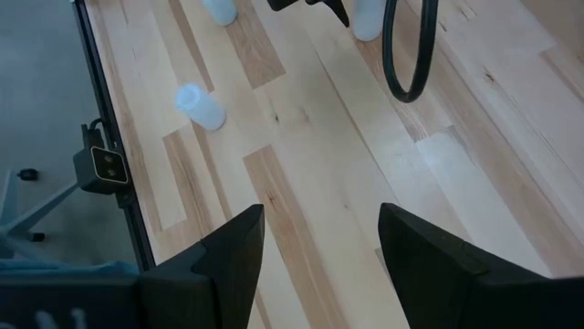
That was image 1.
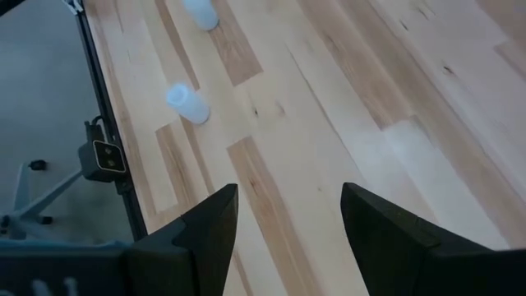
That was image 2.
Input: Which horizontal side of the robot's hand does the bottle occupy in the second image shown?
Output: left
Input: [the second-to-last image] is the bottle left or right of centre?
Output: left
